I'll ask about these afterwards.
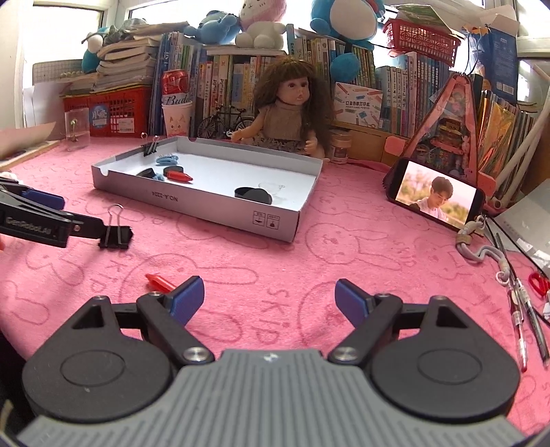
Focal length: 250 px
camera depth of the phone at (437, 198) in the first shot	351 mm.
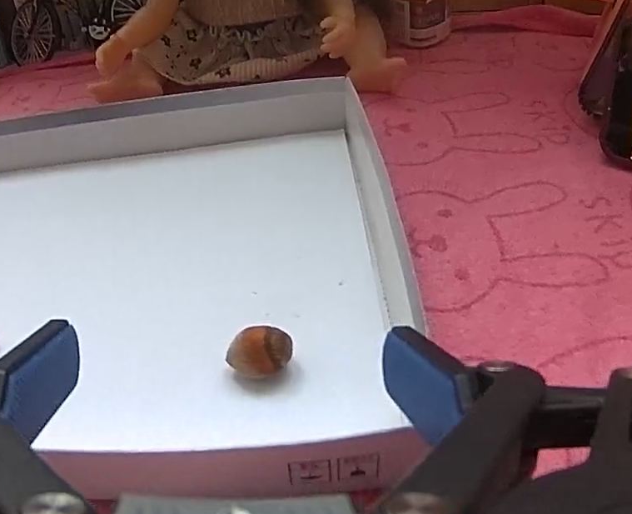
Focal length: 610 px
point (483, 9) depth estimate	467 mm.
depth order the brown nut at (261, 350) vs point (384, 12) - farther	Point (384, 12).
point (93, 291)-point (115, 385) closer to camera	Point (115, 385).
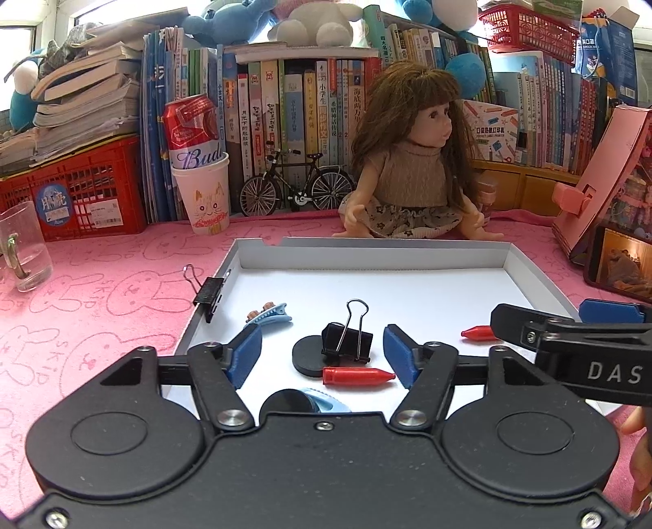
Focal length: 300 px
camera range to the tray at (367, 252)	297 mm.
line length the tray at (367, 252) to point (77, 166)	447 mm.
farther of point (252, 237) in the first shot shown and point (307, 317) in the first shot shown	Point (252, 237) in the first shot shown.
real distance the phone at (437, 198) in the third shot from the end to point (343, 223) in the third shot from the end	188 mm.
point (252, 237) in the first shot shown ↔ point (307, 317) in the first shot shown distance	109 mm.
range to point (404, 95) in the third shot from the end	514 mm.
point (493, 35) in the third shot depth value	422 mm.
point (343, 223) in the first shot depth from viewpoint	307 mm.
